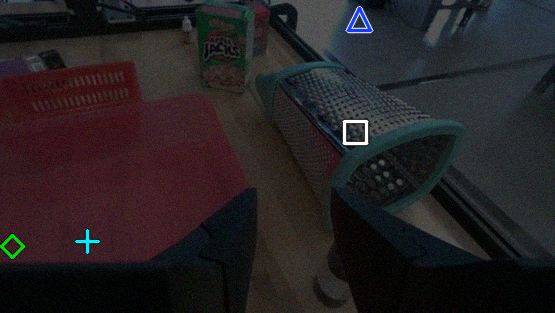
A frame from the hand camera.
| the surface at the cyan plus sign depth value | 10.9 in |
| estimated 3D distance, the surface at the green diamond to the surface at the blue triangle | 131.2 in |
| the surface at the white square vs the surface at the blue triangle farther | the surface at the blue triangle |
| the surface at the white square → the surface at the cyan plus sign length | 10.7 in |
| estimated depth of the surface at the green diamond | 10.5 in |
